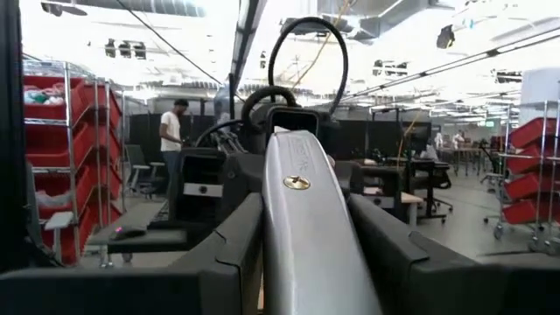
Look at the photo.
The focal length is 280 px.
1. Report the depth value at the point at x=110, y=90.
approx. 99.2 in
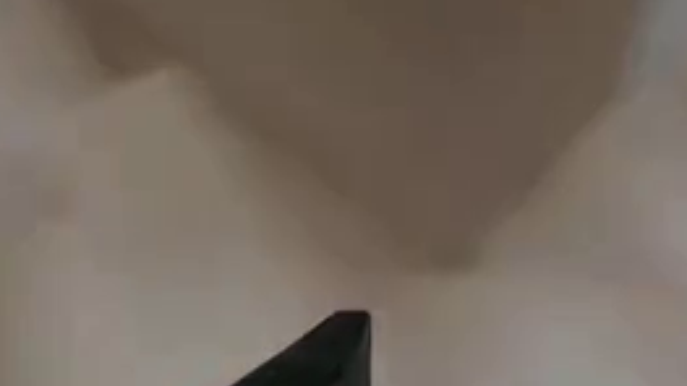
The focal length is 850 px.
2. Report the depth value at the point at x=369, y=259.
approx. 8.9 in
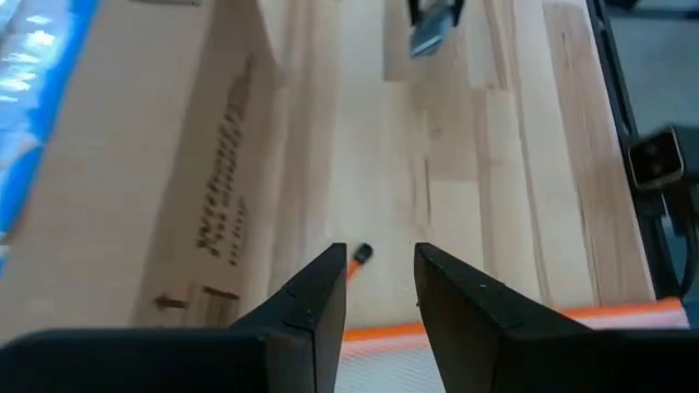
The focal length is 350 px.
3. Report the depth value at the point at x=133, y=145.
approx. 6.6 in
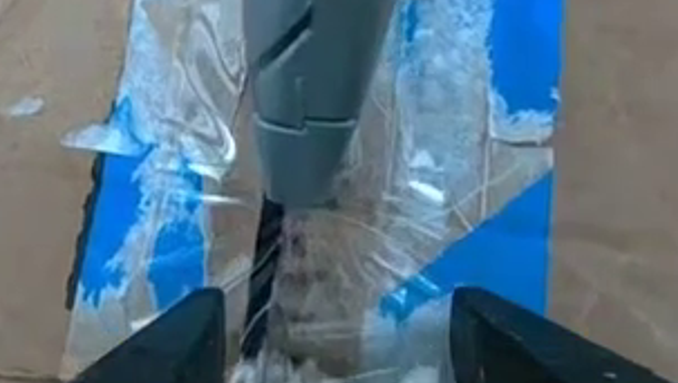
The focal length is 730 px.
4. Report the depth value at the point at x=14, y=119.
approx. 4.6 in
